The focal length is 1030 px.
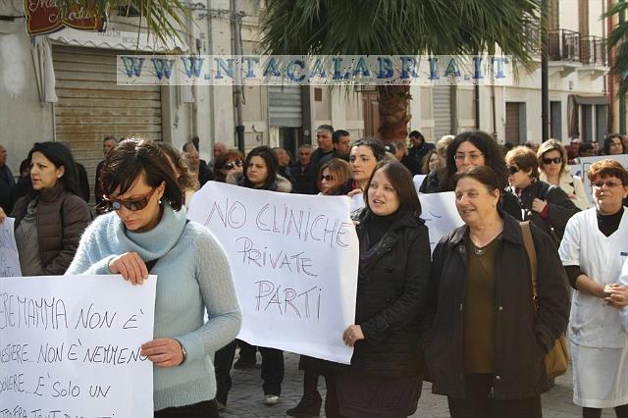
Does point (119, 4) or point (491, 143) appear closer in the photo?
point (491, 143)

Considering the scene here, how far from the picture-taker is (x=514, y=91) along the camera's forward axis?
30.2m

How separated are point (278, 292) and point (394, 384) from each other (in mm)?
1170

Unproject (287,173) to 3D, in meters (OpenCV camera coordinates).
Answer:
(-0.30, -0.40, 11.59)

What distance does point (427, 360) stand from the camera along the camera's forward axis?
460cm

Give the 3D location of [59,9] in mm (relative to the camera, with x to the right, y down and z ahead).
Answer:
(-2583, -2026, 10430)

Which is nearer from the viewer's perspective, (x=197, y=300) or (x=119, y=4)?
(x=197, y=300)

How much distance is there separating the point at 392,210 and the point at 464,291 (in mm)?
605

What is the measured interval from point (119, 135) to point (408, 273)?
12.0 metres

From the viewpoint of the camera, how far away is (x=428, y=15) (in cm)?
1106

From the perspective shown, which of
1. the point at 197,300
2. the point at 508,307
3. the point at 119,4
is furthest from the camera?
the point at 119,4

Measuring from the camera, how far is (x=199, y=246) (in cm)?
335

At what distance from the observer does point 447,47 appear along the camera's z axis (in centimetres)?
1127

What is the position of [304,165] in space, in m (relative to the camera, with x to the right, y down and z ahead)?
(-0.12, -0.55, 12.97)

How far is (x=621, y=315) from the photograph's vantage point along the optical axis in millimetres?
5434

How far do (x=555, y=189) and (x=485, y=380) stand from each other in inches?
101

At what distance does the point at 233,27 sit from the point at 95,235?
15384 mm

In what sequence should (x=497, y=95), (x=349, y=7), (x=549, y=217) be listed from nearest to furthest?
(x=549, y=217), (x=349, y=7), (x=497, y=95)

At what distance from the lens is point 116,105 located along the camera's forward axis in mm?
16109

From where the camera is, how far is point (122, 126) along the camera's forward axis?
16250mm

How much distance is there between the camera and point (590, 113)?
3644 centimetres

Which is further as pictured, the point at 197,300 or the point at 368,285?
the point at 368,285

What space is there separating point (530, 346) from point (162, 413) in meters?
1.81
